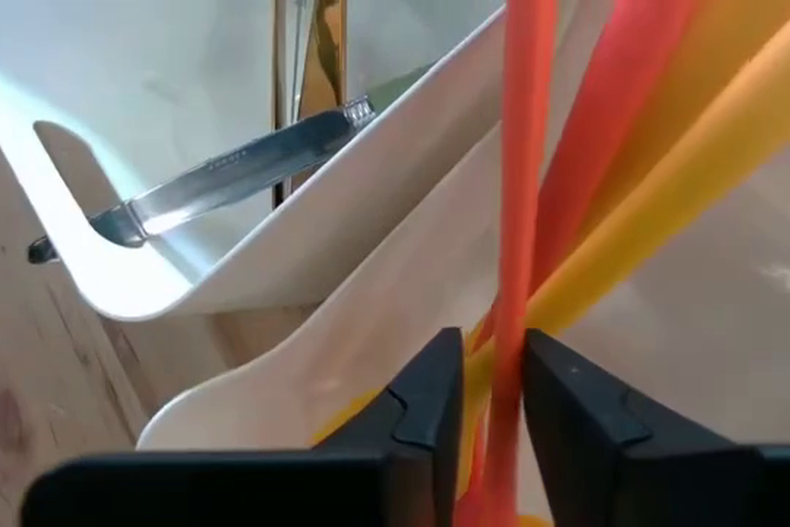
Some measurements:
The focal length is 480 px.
> What's the distance from my viewpoint to the metal knife? Use millimetres. Leave out the unit.
165
> Does the hand's line of travel pass the metal knife at a distance of 40 millimeters or less? (yes/no)
No
